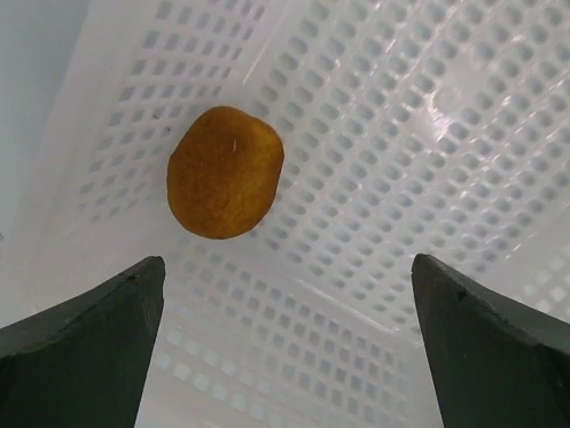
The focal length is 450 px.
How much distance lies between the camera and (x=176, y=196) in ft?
0.68

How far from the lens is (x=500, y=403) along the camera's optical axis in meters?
0.09

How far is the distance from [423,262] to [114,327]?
90 mm

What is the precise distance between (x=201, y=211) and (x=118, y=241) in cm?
4.9

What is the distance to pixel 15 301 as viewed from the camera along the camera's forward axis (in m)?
0.18

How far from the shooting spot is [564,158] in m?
0.24

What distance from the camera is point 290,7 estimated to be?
21.5cm

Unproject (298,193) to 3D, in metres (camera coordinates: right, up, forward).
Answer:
(0.008, 0.012, 0.259)

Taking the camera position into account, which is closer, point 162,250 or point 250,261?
point 162,250

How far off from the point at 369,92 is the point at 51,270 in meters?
0.17

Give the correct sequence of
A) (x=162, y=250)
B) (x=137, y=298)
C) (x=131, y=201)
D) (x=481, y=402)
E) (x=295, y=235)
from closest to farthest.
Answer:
(x=481, y=402) → (x=137, y=298) → (x=131, y=201) → (x=162, y=250) → (x=295, y=235)

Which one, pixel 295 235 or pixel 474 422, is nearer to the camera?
pixel 474 422

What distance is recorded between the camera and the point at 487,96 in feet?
0.75

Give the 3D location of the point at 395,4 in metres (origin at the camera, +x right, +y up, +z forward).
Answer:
(0.053, 0.101, 0.214)

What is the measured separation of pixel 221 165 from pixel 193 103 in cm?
3.7

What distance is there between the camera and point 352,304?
0.29 m

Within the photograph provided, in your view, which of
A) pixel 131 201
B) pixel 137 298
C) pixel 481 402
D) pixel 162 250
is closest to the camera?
pixel 481 402

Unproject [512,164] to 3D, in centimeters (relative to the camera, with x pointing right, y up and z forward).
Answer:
(12.4, 2.7, 24.2)

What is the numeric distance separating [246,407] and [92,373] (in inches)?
5.40

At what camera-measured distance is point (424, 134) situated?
0.24m

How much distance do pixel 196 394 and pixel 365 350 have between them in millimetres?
119

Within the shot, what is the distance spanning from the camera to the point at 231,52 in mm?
208

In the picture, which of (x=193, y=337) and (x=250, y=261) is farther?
(x=250, y=261)
